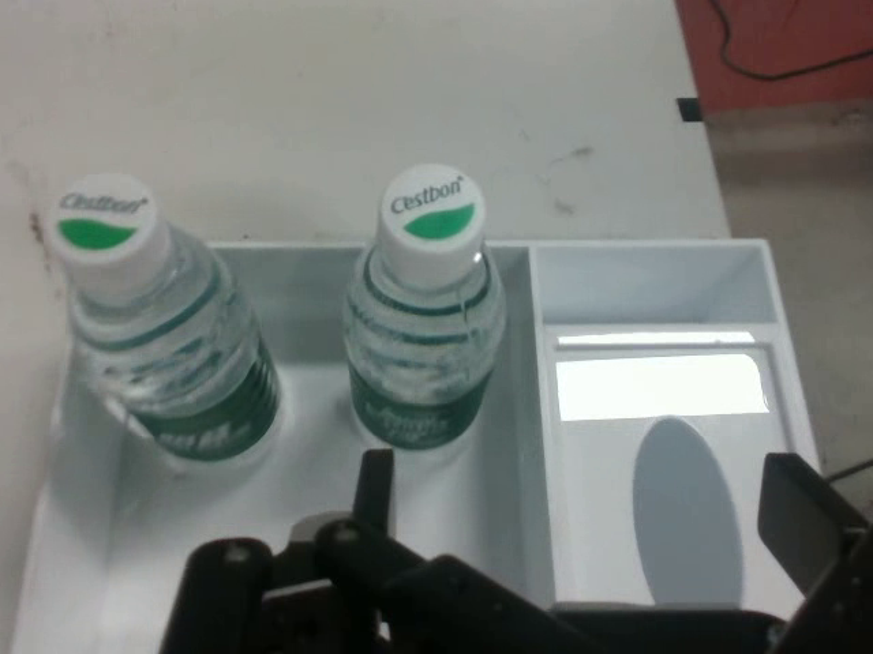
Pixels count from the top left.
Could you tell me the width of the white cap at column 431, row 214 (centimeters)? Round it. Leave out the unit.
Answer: 3
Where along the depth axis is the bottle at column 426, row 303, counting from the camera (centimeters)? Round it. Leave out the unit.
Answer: 26
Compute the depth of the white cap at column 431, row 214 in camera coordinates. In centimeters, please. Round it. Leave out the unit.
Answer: 24
